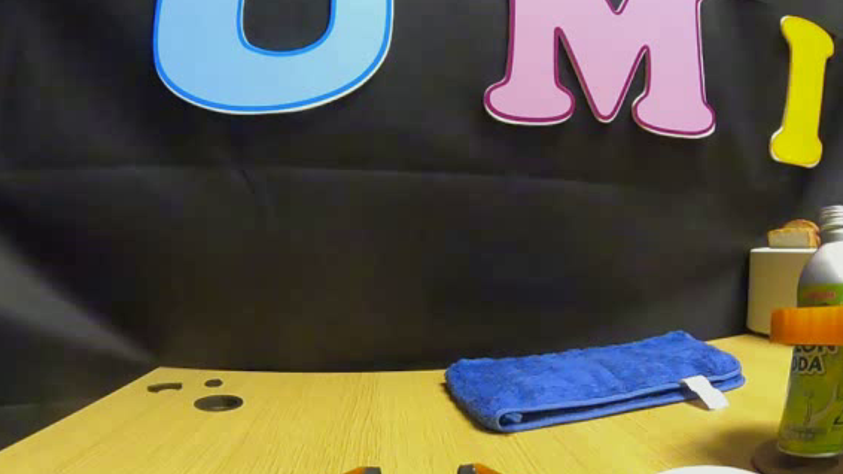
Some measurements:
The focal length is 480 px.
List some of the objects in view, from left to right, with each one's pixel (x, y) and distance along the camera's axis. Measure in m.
- blue towel: [535, 391], 0.450 m
- white box: [773, 273], 0.622 m

